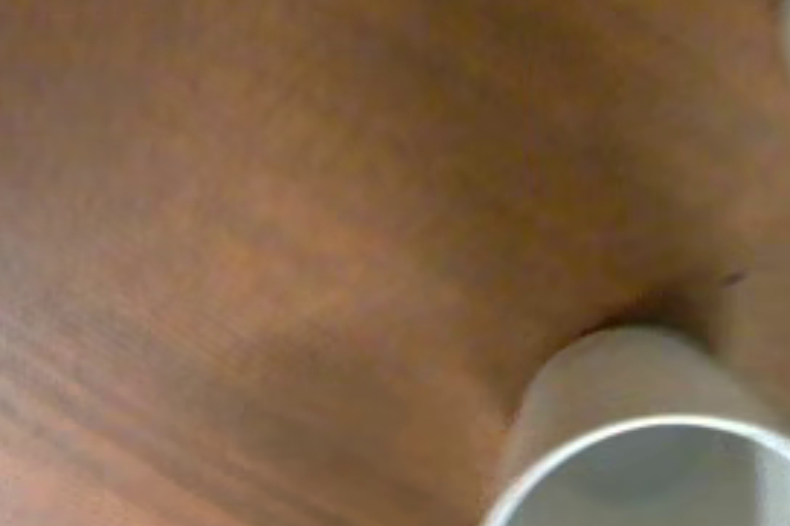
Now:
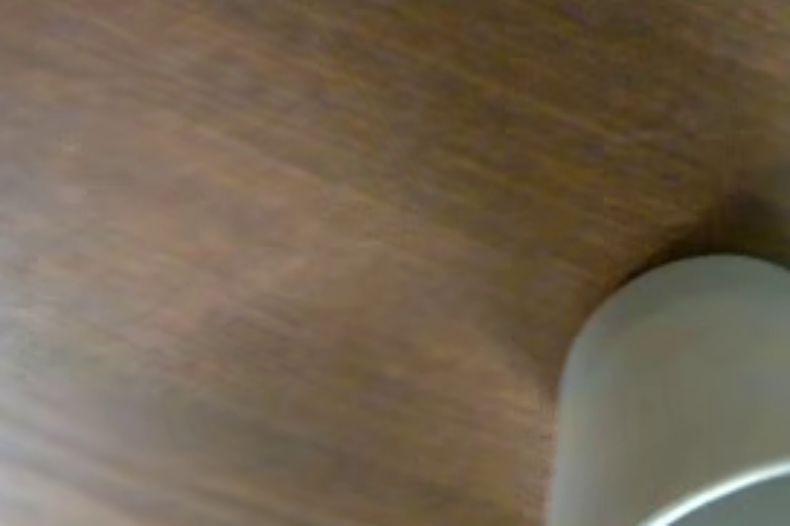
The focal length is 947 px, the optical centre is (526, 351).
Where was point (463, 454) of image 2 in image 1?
[437, 463]
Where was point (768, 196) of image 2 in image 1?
[686, 291]
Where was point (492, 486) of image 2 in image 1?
[456, 493]
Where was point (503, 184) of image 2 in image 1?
[496, 258]
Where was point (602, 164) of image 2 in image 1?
[568, 252]
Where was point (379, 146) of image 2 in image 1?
[410, 218]
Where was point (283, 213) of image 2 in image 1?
[333, 257]
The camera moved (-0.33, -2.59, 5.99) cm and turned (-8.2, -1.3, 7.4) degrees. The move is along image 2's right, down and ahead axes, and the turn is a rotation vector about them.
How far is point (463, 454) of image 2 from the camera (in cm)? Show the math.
Same point in image 1: (437, 463)
Lens distortion: small
With the camera's turn undone = (437, 463) rotated by (8.2, 1.3, -7.4) degrees = (466, 336)
Disparity in y = 336 − 454 = -118 px
Pixels from centre = 336 − 351 = -15 px
Depth = (focal length × move down − pixels from centre × move ahead) ÷ disparity = (947 × (-2.59) − (-15) × 5.99) ÷ (-118) = (-2452.73 − (-89.85)) ÷ (-118) = -2362.88 ÷ (-118) = 20.0 cm
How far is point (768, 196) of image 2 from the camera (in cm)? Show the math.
Same point in image 1: (686, 291)
Lens distortion: small
With the camera's turn undone = (686, 291) rotated by (8.2, 1.3, -7.4) degrees = (694, 130)
Disparity in x = 694 − 768 = -74 px
Pixels from centre = 694 − 526 = 168 px
Depth = (focal length × move right − pixels from centre × move ahead) ÷ disparity = (947 × (-0.33) − 168 × 5.99) ÷ (-74) = (-312.51 − 1006.32) ÷ (-74) = -1318.83 ÷ (-74) = 17.8 cm
